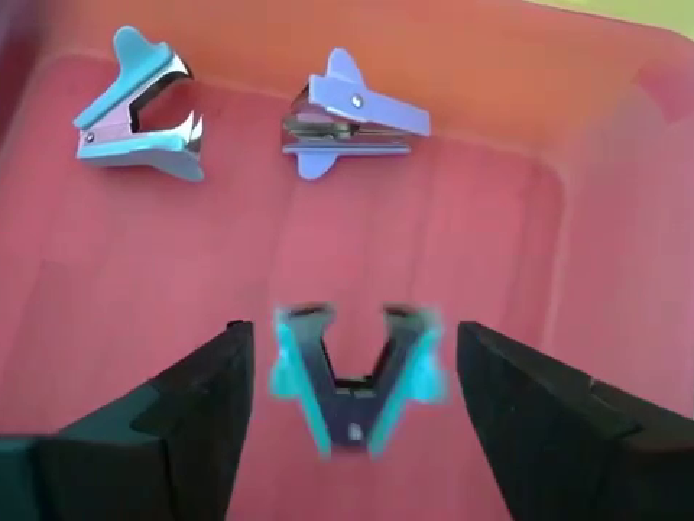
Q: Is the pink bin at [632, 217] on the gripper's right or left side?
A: Right
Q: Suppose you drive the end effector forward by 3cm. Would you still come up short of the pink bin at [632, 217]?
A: Yes
